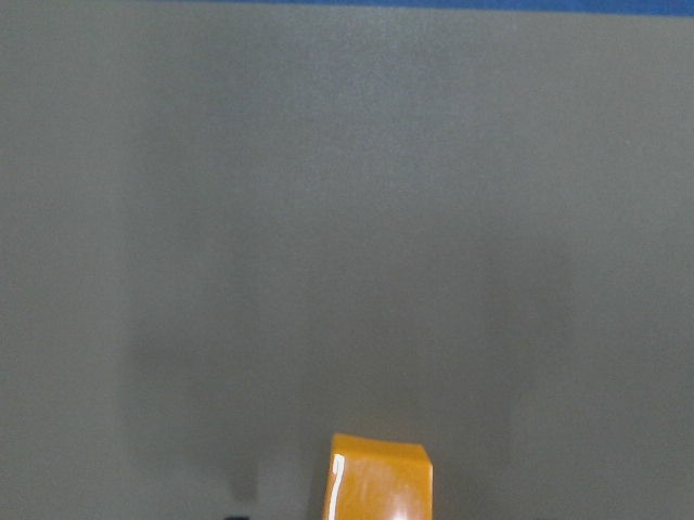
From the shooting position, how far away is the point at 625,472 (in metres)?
0.172

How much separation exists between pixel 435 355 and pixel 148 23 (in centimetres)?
15.8

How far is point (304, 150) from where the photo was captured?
7.06 inches

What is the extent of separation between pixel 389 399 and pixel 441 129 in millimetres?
97

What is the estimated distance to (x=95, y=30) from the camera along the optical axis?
0.596 ft

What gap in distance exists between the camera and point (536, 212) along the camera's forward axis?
0.586ft

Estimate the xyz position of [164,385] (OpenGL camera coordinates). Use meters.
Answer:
(-0.063, -0.044, -0.172)

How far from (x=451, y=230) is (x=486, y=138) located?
36 millimetres

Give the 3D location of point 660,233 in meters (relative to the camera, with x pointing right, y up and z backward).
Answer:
(0.112, 0.009, -0.179)

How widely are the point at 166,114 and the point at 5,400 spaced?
0.114 m

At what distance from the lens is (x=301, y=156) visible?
179 millimetres

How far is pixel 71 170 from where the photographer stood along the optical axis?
178 millimetres

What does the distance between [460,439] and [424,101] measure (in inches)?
4.72

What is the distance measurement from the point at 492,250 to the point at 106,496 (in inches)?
6.19

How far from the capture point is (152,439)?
0.171 meters

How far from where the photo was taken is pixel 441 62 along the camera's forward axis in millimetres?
182

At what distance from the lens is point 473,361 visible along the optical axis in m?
0.175

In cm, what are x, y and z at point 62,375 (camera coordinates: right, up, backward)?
(-9.8, -4.0, -17.2)
